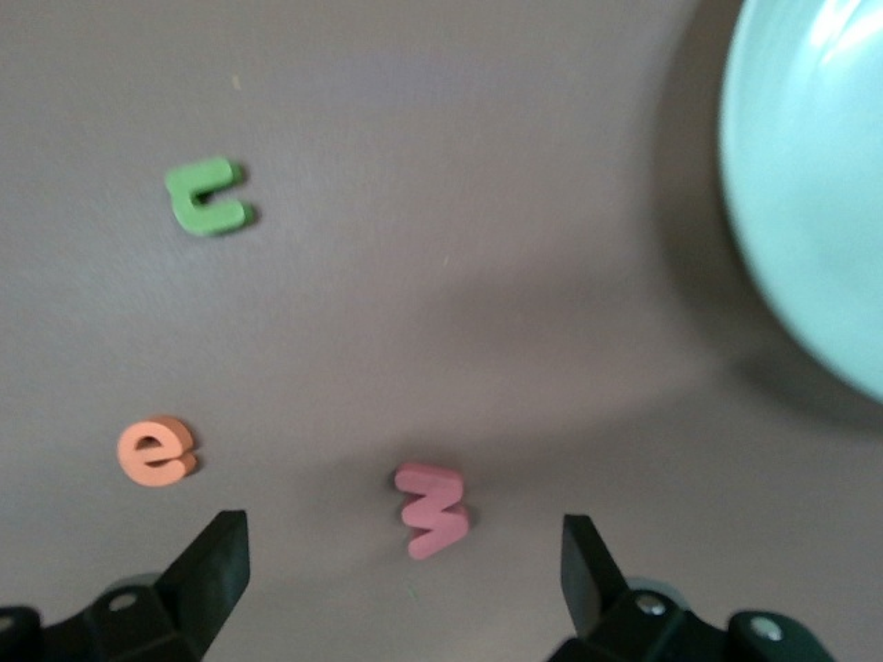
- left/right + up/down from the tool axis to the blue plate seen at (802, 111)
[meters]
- 0.128 metres to the right and 0.130 metres up, roughly.
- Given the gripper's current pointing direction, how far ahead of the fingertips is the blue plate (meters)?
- 0.023 metres ahead.
